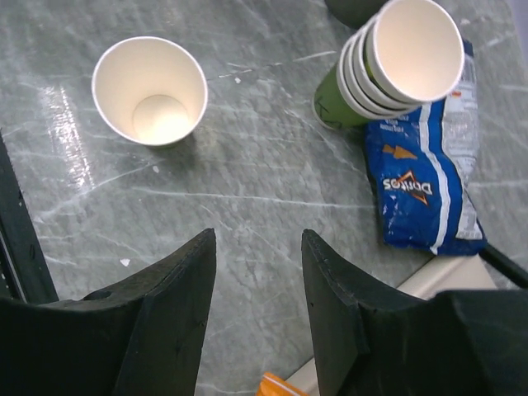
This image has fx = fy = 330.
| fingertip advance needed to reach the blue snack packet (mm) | 226 |
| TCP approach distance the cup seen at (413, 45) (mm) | 184 |
